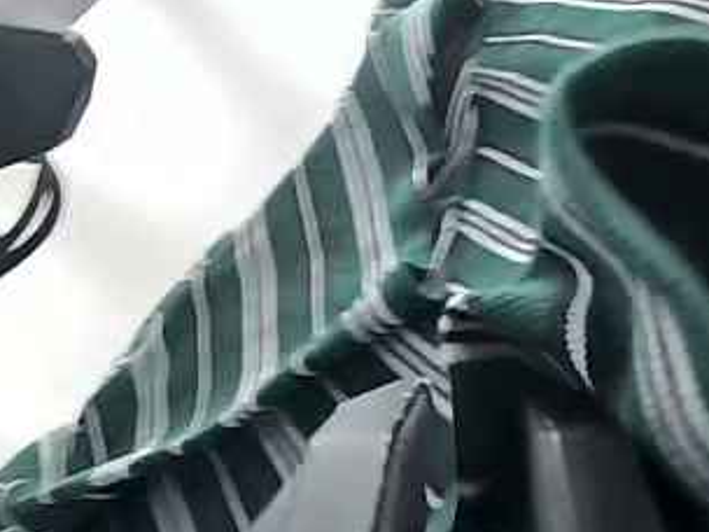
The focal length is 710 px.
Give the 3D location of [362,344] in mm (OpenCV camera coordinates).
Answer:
(2, 19, 175)

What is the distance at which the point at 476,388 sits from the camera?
92 millimetres

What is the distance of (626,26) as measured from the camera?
0.196 meters

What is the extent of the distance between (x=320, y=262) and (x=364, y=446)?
0.473 ft

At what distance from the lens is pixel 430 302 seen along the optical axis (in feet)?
0.558

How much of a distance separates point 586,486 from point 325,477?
1.04 inches

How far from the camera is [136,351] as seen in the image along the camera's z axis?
24.6cm

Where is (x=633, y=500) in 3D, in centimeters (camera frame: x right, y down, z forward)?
(2.7, 2.2, 6.3)

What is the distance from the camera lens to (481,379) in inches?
3.59

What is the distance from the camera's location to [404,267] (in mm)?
181

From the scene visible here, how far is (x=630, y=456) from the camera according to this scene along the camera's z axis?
68mm

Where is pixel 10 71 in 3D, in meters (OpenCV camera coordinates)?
(-0.092, -0.051, 0.219)

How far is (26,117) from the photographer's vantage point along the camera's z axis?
0.223 metres

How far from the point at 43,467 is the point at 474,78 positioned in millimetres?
179

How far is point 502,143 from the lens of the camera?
197 millimetres

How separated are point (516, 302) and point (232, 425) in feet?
0.397

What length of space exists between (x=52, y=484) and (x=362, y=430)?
0.170 meters
